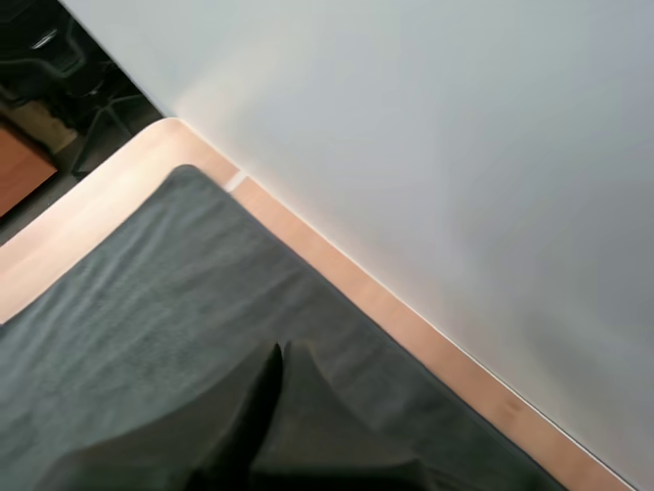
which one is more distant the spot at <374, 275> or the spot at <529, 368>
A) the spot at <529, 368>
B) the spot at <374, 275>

B

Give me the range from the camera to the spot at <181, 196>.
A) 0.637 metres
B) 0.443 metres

B

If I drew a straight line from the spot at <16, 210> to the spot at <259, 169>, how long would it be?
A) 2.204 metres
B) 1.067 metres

A

